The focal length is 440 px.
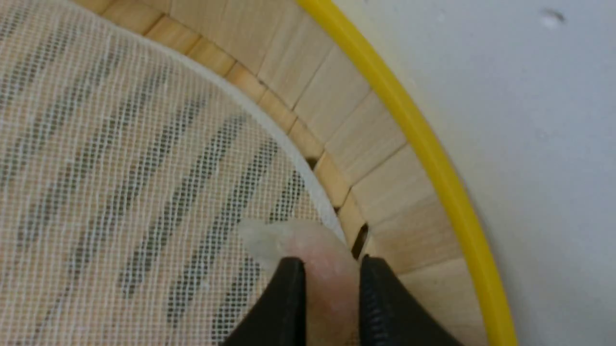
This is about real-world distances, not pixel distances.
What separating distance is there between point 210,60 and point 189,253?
0.07m

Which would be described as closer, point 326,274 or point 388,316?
point 388,316

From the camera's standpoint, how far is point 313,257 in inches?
5.01

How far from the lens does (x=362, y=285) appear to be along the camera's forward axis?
0.11 meters

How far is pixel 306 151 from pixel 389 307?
7.4 cm

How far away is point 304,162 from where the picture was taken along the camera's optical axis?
0.495 feet

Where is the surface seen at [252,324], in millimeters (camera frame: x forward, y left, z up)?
(84, 12, -27)

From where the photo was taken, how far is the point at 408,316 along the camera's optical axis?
3.37 inches

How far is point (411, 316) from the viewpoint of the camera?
8.6 centimetres

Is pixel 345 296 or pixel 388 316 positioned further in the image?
pixel 345 296

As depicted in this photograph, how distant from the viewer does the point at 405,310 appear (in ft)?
0.29

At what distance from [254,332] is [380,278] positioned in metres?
0.03

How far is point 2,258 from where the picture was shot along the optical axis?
0.374ft

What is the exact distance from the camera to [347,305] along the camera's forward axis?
12.3 cm

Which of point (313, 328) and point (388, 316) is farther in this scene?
point (313, 328)

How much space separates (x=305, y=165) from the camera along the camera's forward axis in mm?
151

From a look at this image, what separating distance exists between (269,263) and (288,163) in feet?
0.12

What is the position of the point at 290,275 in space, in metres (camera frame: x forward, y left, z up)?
(0.103, 0.006, -0.022)

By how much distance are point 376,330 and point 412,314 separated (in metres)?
0.01

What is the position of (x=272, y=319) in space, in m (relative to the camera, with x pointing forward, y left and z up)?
(0.085, 0.009, -0.027)
